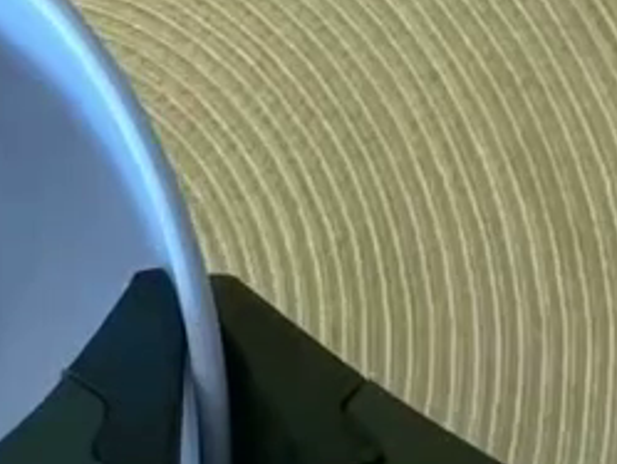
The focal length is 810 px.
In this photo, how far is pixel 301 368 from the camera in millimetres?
80

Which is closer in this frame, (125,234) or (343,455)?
(343,455)

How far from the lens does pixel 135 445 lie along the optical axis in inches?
2.43

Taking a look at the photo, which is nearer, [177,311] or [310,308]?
[177,311]

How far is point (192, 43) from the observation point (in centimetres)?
21.1

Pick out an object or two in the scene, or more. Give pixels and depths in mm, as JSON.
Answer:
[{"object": "placemat", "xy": [444, 125], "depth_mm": 212}]

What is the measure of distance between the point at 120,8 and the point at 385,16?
70 mm

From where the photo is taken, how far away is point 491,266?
0.21 m

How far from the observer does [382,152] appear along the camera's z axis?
21.1 centimetres

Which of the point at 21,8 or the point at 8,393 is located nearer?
the point at 21,8

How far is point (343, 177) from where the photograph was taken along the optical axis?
21.1cm

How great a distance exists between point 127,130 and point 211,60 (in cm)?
13.0

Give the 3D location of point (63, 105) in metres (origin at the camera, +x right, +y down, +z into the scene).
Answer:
(-0.035, -0.018, 0.111)

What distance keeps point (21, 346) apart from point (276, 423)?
0.233 ft

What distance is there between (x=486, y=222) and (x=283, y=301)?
0.175ft

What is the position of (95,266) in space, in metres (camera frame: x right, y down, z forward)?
(-0.033, 0.005, 0.121)

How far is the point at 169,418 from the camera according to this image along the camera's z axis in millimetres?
68

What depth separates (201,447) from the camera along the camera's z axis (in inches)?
3.29
